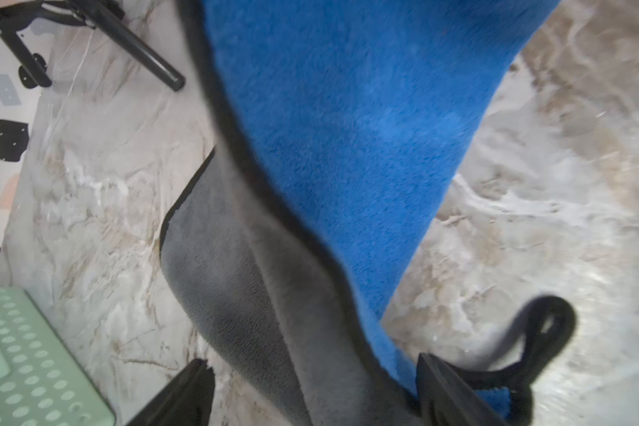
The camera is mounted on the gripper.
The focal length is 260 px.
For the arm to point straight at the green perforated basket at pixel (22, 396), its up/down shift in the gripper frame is 13 cm down.
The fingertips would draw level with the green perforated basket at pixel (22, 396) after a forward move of 7 cm.
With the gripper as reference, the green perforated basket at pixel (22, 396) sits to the left.
